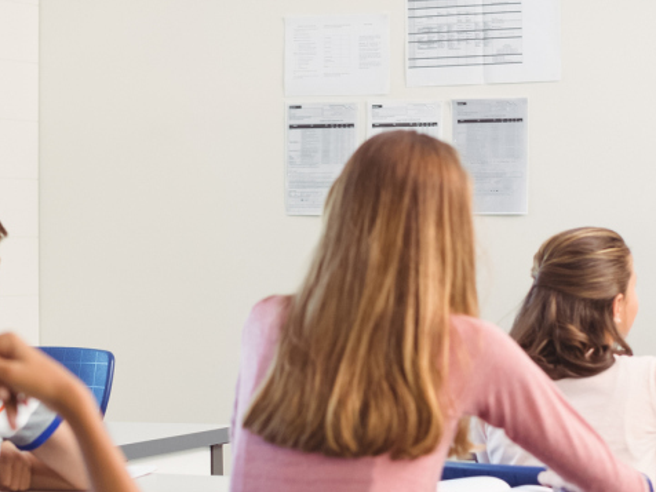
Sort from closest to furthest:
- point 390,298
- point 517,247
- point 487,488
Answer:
point 390,298, point 487,488, point 517,247

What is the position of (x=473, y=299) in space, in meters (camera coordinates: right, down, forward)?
(0.17, 0.06, 1.52)

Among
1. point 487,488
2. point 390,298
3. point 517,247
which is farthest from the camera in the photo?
point 517,247

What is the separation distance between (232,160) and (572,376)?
7.23ft

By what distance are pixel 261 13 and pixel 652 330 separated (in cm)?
152

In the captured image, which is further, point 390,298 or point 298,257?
point 298,257

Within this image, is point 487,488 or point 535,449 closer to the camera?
point 535,449

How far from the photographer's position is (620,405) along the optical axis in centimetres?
204

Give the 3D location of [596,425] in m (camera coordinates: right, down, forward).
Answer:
(0.42, 0.28, 2.05)

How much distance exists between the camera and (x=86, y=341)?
14.1 ft

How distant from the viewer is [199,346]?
13.7 feet

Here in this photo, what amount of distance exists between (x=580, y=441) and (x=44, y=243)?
303 cm

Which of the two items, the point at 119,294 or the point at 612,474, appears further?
the point at 119,294

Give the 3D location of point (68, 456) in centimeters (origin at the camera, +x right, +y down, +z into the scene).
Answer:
(-42, 34, 215)

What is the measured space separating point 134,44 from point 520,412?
294 centimetres

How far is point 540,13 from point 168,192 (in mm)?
1299

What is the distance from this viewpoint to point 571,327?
2.05 m

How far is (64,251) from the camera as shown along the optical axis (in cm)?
427

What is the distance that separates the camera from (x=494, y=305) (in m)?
3.79

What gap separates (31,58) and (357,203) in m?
2.96

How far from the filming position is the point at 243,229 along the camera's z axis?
4084 millimetres

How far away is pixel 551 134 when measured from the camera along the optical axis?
3.73 metres

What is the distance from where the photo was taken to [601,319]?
81.3 inches
